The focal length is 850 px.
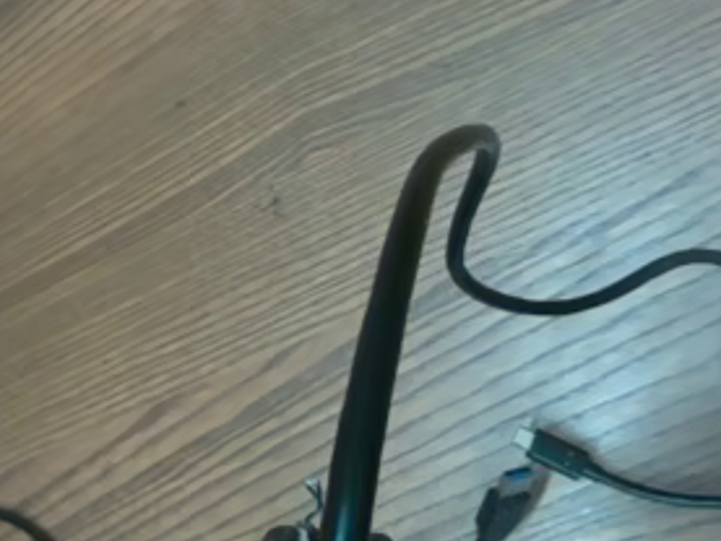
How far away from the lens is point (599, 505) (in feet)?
1.119

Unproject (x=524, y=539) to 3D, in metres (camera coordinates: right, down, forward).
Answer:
(0.068, 0.111, 0.350)

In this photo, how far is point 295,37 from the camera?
1.368ft

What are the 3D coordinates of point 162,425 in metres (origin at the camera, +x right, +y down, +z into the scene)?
(-0.098, 0.077, 0.418)

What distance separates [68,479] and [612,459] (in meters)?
0.271

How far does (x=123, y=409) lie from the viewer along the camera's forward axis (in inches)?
16.82

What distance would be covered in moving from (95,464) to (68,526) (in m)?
0.035

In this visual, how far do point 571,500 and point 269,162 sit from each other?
20.8 centimetres

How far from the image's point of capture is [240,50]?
0.427m

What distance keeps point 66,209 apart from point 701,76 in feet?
1.057

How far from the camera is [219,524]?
1.313ft

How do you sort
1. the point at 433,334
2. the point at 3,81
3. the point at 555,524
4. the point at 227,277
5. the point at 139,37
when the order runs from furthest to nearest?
the point at 3,81
the point at 139,37
the point at 227,277
the point at 433,334
the point at 555,524

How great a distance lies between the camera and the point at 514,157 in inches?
14.59

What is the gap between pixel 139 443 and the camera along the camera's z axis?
1.384 feet

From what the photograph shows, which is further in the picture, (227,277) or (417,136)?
(227,277)

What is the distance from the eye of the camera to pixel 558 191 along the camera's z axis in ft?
1.187

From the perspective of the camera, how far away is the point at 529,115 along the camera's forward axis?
370 millimetres

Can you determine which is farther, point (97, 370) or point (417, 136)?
point (97, 370)

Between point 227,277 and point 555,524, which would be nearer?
point 555,524

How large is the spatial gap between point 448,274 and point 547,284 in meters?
0.043

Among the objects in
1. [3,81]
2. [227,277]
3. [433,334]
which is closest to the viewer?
[433,334]

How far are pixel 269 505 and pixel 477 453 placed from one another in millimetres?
102

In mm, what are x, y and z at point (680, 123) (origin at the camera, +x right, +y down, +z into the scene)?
(131, -60, 347)
